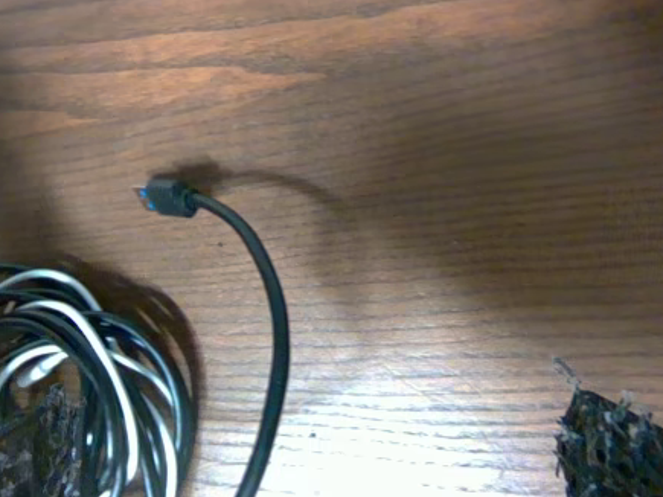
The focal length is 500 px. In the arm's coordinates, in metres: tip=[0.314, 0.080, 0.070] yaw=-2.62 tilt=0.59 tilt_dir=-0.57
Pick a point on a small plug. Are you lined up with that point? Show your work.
Small plug: pixel (163, 195)
Going straight down, the gripper lands at: (373, 383)
Error right in the picture ~ -0.078 m
Error up in the picture ~ 0.069 m
Picture right, in the arm's axes = (cos(yaw), sin(yaw)) = (cos(-2.62), sin(-2.62)) = (-0.867, -0.498)
Picture up, in the arm's axes = (-sin(yaw), cos(yaw)) = (0.498, -0.867)
Move = error right * picture right + error up * picture up = -0.078 * (-0.867, -0.498) + 0.069 * (0.498, -0.867) = (0.102, -0.021) m
Goal = tip + move = (0.314, 0.080) + (0.102, -0.021) = (0.416, 0.059) m
Length of the move = sqrt(0.102**2 + (-0.021)**2) = 0.104 m
Lined up (within 0.02 m)? 0.104 >= 0.02, so no
